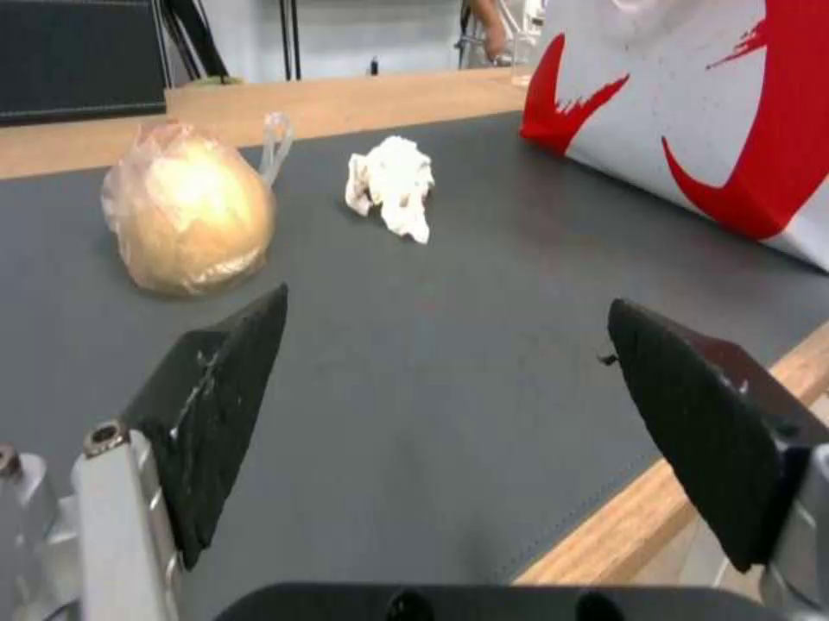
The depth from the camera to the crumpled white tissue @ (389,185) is 0.299 m.
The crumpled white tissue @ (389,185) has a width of 0.065 m.
